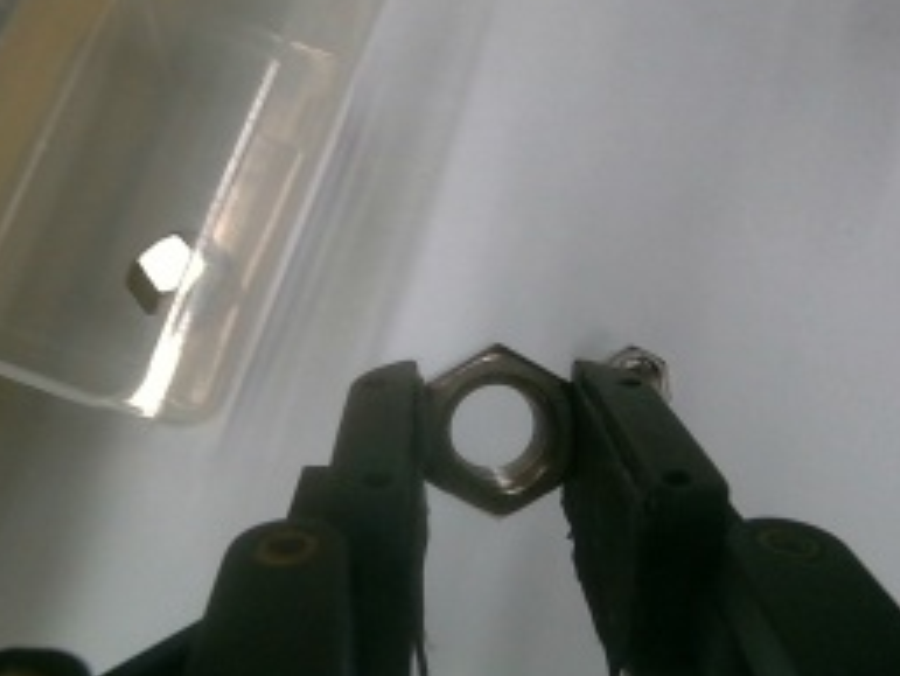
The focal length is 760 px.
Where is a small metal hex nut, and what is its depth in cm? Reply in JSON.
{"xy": [492, 488], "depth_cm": 9.4}
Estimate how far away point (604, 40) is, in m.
0.251
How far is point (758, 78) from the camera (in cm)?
25.6
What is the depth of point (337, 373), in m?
0.225
